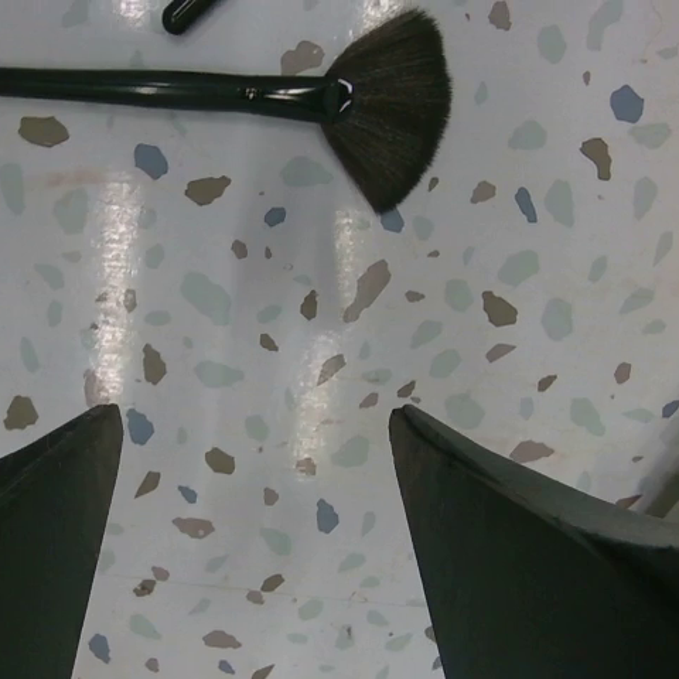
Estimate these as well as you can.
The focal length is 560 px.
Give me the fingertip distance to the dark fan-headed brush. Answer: about 5.5 inches
